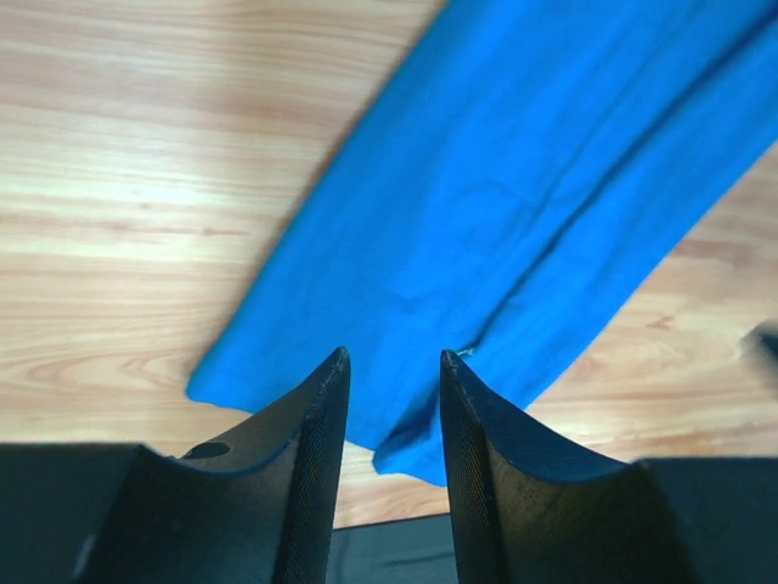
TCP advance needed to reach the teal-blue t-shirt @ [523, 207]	133 millimeters
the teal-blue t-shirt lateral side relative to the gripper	Right
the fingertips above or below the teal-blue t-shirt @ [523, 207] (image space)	Below
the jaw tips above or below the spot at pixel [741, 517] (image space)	Above
